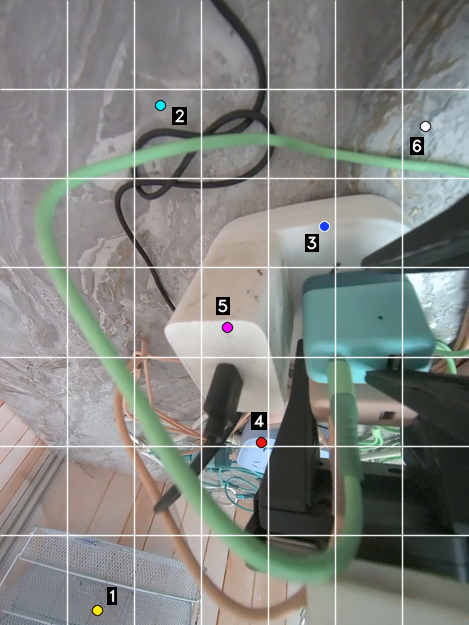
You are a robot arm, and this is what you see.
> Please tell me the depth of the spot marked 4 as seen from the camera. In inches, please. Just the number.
10.6
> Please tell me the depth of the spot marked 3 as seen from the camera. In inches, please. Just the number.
4.4
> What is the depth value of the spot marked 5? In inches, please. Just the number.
3.0
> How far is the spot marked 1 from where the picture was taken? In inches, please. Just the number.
18.6
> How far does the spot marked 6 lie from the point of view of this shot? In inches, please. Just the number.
4.3
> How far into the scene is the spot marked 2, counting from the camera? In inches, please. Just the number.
4.6
